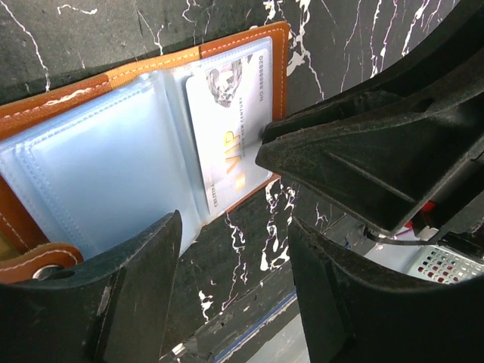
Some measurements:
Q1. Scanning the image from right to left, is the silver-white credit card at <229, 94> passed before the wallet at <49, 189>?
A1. yes

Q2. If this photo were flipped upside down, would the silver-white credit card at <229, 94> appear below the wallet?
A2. yes

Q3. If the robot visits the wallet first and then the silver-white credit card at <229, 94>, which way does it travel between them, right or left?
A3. right

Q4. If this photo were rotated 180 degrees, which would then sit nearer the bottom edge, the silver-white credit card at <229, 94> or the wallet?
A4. the silver-white credit card

